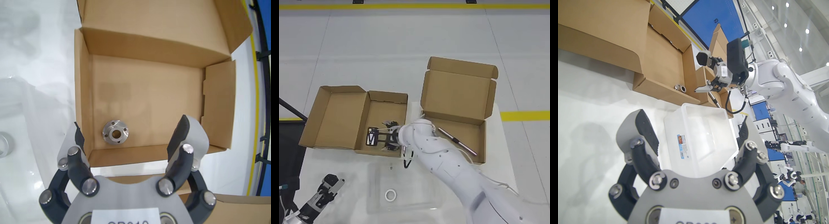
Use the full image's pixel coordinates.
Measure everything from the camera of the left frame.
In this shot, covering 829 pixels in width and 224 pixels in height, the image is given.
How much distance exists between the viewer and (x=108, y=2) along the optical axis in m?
0.16

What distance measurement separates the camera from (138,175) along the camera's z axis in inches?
9.84

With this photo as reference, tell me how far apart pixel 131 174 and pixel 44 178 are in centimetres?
18.9

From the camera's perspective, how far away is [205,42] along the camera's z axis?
195 millimetres

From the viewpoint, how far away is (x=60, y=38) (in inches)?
7.94

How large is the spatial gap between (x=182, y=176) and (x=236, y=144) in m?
0.56

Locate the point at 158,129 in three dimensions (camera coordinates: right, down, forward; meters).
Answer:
(0.066, 0.045, 0.253)

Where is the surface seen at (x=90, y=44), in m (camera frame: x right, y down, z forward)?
(-0.074, -0.119, 0.178)

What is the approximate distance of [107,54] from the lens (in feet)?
0.68

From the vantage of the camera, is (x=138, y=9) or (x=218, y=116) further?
(x=218, y=116)

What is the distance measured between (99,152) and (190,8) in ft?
1.22

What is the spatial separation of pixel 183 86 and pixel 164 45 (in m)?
0.12

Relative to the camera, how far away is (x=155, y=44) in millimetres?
185

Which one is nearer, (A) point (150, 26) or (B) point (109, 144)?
(A) point (150, 26)

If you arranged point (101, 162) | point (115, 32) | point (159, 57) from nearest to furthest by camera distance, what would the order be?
point (115, 32) → point (101, 162) → point (159, 57)

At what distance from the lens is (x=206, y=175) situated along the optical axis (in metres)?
0.31

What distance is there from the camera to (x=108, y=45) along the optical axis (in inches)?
7.16
